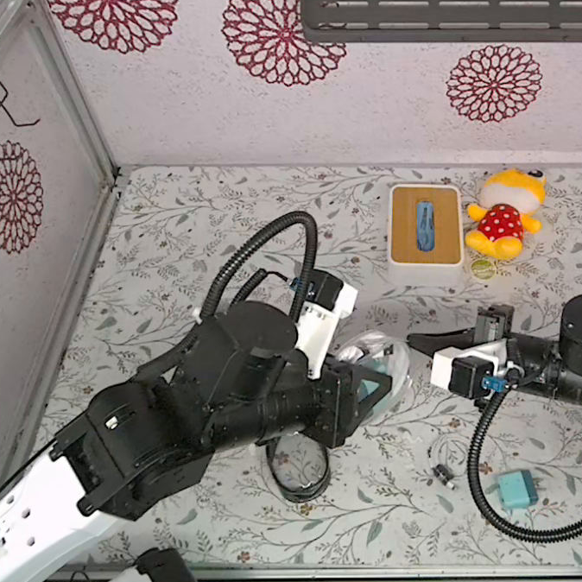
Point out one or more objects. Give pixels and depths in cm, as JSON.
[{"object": "teal charger cube", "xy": [516, 489], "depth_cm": 84.4}, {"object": "yellow plush toy", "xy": [500, 215], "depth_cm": 108.3}]
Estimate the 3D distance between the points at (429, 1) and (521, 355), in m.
0.571
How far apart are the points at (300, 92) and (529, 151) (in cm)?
46.3
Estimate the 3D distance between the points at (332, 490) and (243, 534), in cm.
12.3
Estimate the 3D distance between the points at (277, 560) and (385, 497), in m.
0.155
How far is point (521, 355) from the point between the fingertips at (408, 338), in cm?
12.3
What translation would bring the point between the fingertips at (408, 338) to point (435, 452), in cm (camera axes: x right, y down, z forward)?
4.4, 19.1, 20.0
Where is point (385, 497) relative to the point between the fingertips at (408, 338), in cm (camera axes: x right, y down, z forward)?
-2.4, 24.1, 17.3
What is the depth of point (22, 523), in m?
0.418
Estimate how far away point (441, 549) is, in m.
0.810
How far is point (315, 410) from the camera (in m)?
0.559
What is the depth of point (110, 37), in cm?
106.0
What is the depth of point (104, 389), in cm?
47.4
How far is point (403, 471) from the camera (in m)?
0.874
